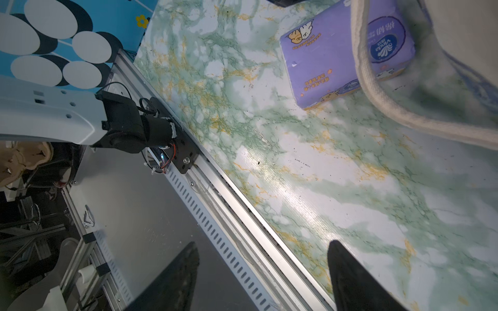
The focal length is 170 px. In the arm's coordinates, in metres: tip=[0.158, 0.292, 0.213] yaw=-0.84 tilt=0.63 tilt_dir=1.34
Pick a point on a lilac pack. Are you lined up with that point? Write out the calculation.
Lilac pack: pixel (317, 50)
Where the gripper would land if it went straight down: (308, 190)
Gap right in the image: about 0.020 m
Gap up in the image: about 0.180 m
Image right, in the arm's axes = (cos(yaw), sin(yaw)) = (cos(-0.84), sin(-0.84)) = (0.667, -0.745)
Image up, in the arm's axes = (-sin(yaw), cos(yaw)) = (0.745, 0.667)
Move = gap right * image right + gap up * image up = 0.020 * (0.667, -0.745) + 0.180 * (0.745, 0.667) = (0.147, 0.105) m
New position = tip + move = (0.158, 0.292) + (0.147, 0.105) = (0.305, 0.397) m
Length of the move = sqrt(0.147^2 + 0.105^2) = 0.181 m
Lined up (within 0.02 m)? 0.181 >= 0.02, so no
